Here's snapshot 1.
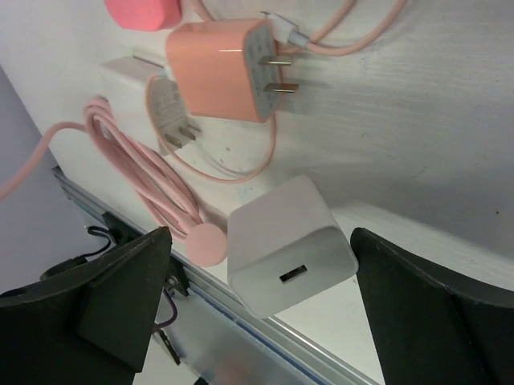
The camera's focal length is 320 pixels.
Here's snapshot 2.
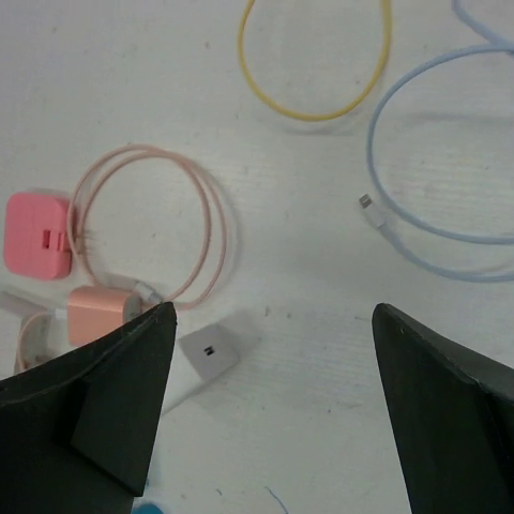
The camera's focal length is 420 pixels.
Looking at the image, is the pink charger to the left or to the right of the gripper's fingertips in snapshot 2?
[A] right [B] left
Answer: [B] left
